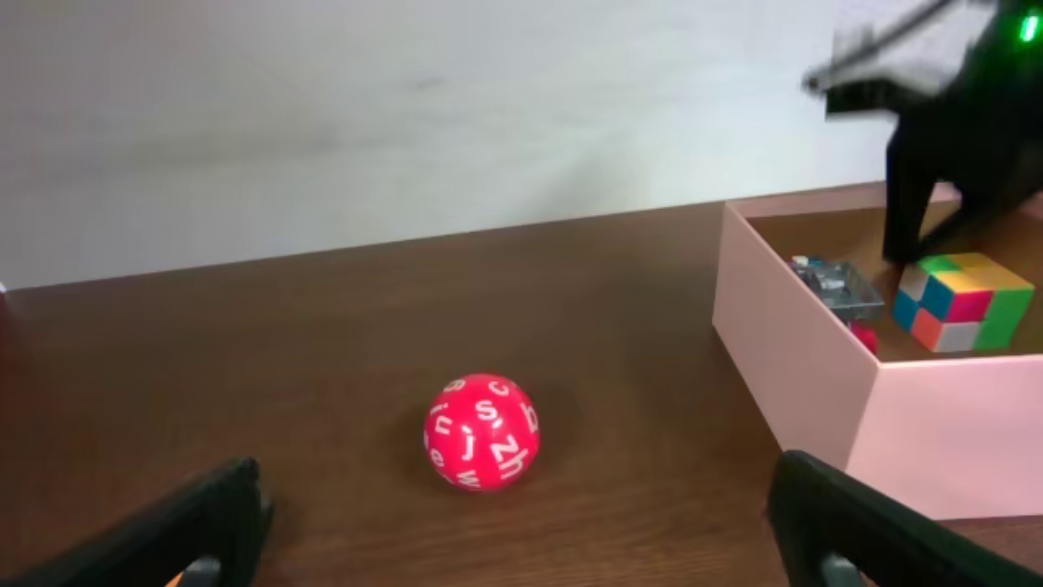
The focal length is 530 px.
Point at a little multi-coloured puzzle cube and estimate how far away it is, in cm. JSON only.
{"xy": [962, 304], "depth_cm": 34.2}
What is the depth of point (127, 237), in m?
0.60
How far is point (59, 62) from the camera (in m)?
0.51
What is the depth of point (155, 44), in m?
0.51
